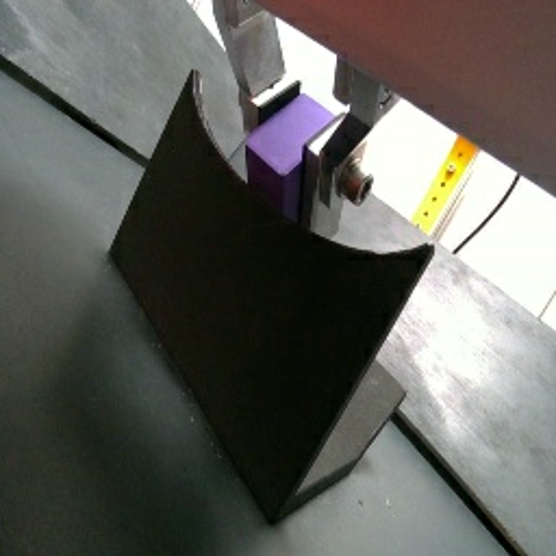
The spot at [504, 226] and the spot at [513, 378]: which of them is farther from the lens?
The spot at [504, 226]

I need to know which of the spot at [359, 396] and the spot at [242, 502] is farther from the camera.
The spot at [359, 396]

What depth does the camera see the spot at [522, 253] at? Spell it out.
Forty-six centimetres

Is the spot at [485, 433] more remote from the camera than the spot at [513, 270]?
No

